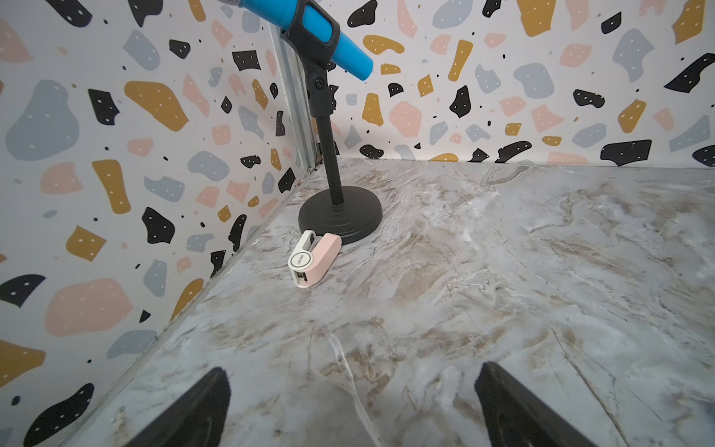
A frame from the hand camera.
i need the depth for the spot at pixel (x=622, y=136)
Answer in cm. 39.8
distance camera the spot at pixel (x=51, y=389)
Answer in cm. 21.1
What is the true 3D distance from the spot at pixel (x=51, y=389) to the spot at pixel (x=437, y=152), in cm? 56.4
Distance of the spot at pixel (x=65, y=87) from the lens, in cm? 21.9
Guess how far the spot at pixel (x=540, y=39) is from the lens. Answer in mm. 370
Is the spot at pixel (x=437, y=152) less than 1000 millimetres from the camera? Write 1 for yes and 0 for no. 1
